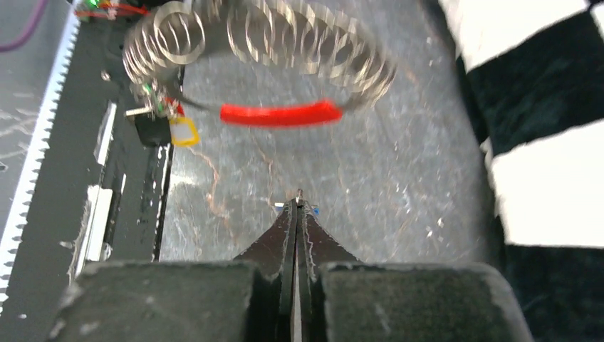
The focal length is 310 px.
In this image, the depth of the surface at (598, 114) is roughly 13.8 inches.
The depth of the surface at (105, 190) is 12.2 inches.
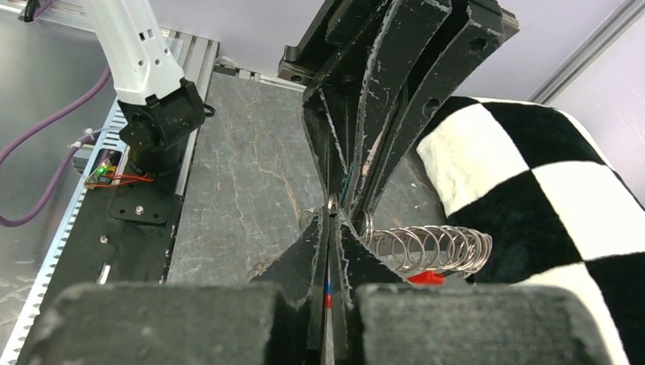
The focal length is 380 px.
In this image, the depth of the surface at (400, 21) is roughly 5.5 inches.
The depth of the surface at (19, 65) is 22.5 inches.
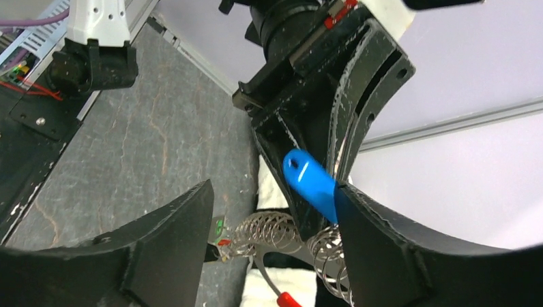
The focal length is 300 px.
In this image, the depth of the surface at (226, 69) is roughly 32.5 inches.
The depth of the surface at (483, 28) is 23.9 inches.
